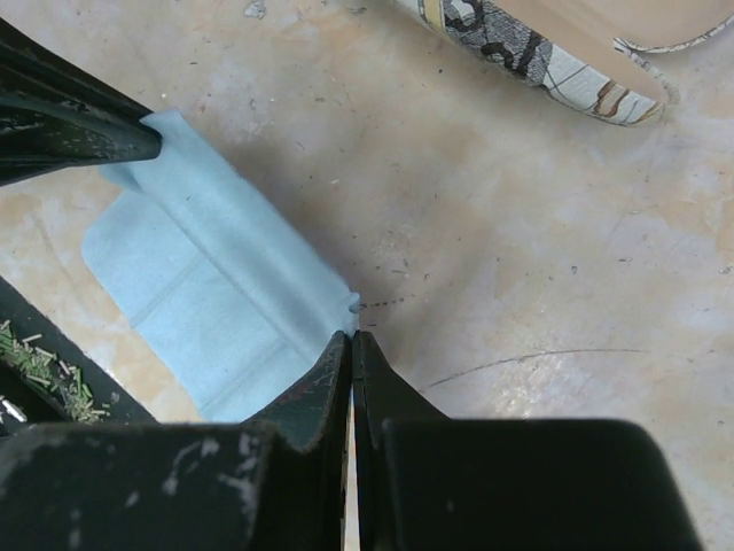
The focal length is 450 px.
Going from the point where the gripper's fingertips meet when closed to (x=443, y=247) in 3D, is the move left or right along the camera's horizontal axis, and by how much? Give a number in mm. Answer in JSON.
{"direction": "right", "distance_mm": 33}

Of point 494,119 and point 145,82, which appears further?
point 145,82

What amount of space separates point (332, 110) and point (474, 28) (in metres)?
0.073

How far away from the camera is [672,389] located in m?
0.159

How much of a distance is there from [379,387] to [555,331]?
9.7 centimetres

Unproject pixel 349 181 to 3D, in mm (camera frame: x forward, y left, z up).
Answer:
(178, 7, 39)

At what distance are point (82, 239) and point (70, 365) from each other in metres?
0.066

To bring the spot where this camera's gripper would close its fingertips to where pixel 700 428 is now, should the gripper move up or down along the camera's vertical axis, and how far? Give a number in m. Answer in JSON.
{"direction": "down", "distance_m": 0.033}

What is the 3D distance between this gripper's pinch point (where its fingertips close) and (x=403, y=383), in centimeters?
5.1

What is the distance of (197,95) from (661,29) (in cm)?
17.9

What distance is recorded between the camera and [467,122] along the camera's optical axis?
0.559ft

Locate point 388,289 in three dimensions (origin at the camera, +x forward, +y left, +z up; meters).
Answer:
(0.176, -0.008, -0.004)

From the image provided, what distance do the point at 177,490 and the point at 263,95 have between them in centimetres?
18.0

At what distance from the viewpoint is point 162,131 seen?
14.9 cm

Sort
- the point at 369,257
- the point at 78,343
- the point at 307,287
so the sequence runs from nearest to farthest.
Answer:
the point at 307,287, the point at 369,257, the point at 78,343

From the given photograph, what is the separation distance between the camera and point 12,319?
22.5cm

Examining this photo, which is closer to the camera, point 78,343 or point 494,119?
point 494,119

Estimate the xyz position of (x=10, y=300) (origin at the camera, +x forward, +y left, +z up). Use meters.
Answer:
(0.224, 0.179, -0.011)

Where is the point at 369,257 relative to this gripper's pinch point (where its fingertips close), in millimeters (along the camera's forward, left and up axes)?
(28, -5, 29)

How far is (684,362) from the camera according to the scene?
0.159 metres

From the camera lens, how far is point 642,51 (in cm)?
15.5

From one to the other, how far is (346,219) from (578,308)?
0.093 m

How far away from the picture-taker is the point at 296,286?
155mm

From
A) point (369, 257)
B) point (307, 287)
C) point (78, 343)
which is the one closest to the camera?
point (307, 287)

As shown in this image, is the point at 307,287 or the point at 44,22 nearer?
the point at 307,287

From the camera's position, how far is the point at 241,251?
0.520 ft

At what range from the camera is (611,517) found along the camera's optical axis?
0.099ft
